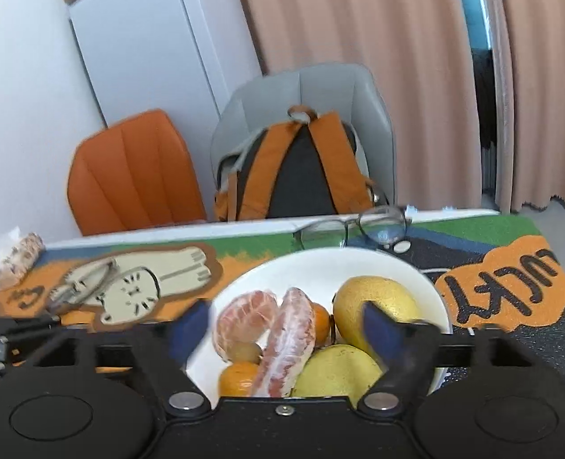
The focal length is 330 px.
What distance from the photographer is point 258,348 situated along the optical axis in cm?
25.3

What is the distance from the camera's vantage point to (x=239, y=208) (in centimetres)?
69.1

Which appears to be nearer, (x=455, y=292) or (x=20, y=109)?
(x=455, y=292)

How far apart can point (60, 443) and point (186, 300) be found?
1.118 feet

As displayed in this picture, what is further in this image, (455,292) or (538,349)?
(455,292)

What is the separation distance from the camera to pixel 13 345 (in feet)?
0.50

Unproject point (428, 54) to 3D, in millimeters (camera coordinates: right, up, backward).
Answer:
(591, 705, -1116)

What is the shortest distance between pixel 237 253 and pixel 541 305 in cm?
35.1

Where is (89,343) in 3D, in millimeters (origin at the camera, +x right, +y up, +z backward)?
(-53, -31, -76)

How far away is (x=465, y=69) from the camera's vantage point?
1.08m

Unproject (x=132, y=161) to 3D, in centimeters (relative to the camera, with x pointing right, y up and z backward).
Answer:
(-51.2, 23.0, -103.3)

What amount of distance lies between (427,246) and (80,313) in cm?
45.4

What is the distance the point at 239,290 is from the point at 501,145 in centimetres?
146.1

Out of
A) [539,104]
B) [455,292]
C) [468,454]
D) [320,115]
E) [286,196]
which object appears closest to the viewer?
[468,454]

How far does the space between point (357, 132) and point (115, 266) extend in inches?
21.21

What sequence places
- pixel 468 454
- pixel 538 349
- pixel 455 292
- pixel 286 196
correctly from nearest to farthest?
1. pixel 468 454
2. pixel 538 349
3. pixel 455 292
4. pixel 286 196

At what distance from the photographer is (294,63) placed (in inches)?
50.69

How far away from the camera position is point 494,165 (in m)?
1.36

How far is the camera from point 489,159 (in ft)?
4.44

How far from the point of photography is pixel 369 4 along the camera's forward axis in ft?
3.51

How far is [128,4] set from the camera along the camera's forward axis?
82.8cm

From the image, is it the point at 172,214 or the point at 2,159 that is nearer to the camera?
the point at 2,159

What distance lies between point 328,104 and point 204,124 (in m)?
0.48
